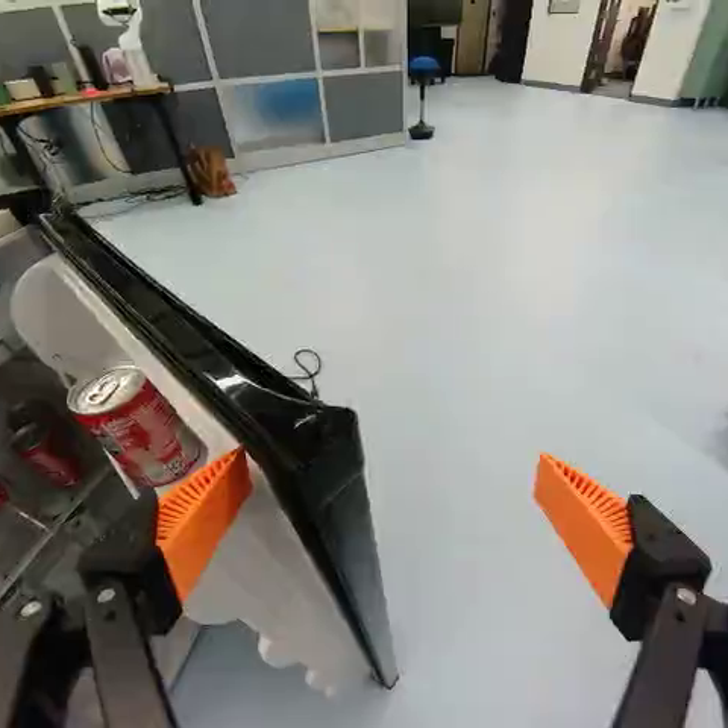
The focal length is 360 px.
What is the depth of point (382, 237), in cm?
220.8
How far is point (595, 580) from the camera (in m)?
0.130
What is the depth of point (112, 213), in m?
2.652
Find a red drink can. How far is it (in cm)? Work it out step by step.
Location: (37, 440)
Edge pixels: (21, 427), (77, 483)
Size in pixels = √((77 − 21)² + (483 − 427)²) = 79 px
True size ≈ 11.6 cm
Distance = focal length × true size / size in pixels = 360 × 11.6 / 79 = 52.9 cm
